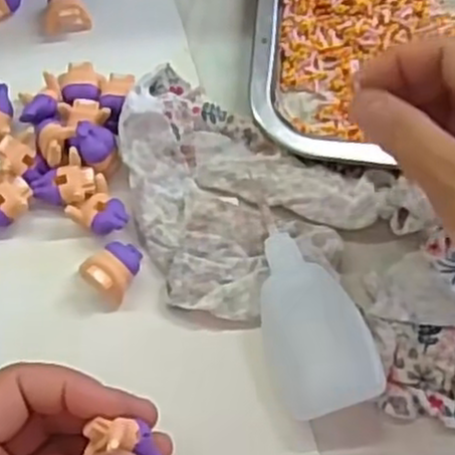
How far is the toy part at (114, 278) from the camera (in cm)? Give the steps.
Edge pixels: (136, 247), (96, 290)
Real span ≈ 2.8 cm
Span in pixels = √((136 − 96)² + (290 − 247)²) = 59 px
Focal length ≈ 760 px
Depth = focal length × real span / span in pixels = 760 × 2.8 / 59 = 36.1 cm
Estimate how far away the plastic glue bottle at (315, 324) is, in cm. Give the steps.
Edge pixels: (273, 227), (335, 412)
Real span ≈ 8.9 cm
Span in pixels = √((335 − 273)² + (412 − 227)²) = 195 px
Depth = focal length × real span / span in pixels = 760 × 8.9 / 195 = 34.7 cm
